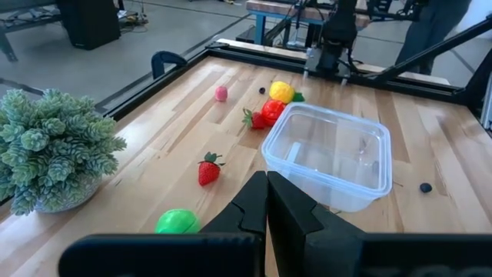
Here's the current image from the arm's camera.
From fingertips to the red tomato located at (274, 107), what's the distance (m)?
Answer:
0.390 m
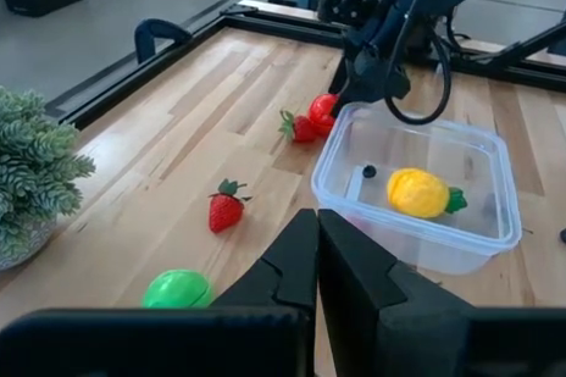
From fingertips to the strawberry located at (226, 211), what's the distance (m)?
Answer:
0.266 m
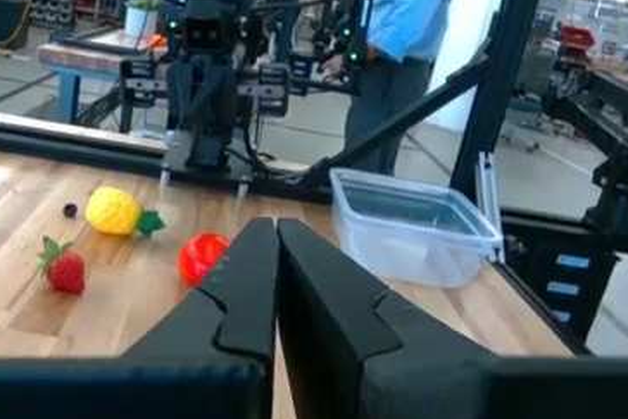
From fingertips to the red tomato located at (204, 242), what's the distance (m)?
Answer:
0.405 m
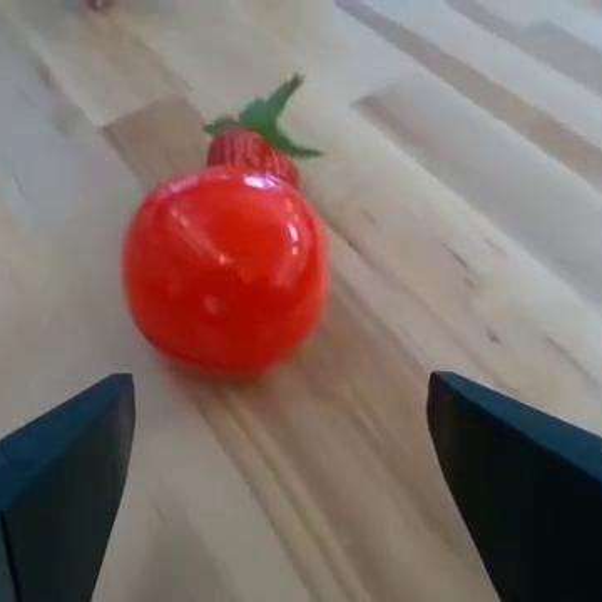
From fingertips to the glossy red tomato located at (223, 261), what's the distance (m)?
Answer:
0.034 m
